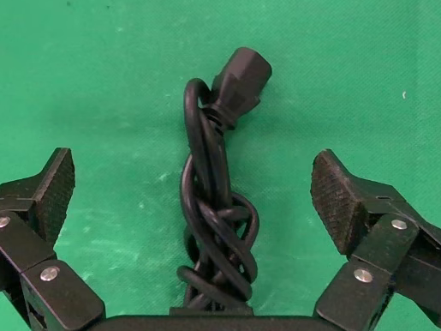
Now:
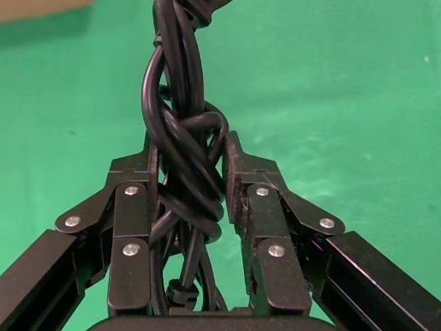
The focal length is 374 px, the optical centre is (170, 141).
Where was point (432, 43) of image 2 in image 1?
[414, 73]
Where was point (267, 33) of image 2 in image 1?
[196, 29]
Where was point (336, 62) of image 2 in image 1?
[284, 81]
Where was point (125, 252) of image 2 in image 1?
on the gripper
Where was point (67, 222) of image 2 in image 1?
on the gripper
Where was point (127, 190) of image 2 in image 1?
on the gripper
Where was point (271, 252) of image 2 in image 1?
on the gripper
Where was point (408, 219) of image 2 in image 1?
hidden
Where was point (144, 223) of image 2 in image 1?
on the gripper
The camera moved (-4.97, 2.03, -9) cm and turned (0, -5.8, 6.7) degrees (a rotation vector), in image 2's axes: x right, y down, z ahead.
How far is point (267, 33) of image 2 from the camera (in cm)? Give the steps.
In image 1: (196, 29)
Lens distortion: small
Corrected for the turn = (196, 29) rotated by (0, 5.8, -6.7) degrees = (221, 23)
Shift in x = 221 - 267 = -46 px
Pixels from centre = 221 - 170 = 51 px
Depth = (focal length · move right - pixels from centre · move ahead) / shift = (374 · (-4.97) - 51 · (-9)) / (-46) = (-1858.78 - (-459)) / (-46) = -1399.78 / (-46) = 30.4 cm
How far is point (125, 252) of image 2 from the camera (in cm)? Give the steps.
In image 1: it moves with the camera, so can't triangulate
Estimated depth ≈ 9.2 cm
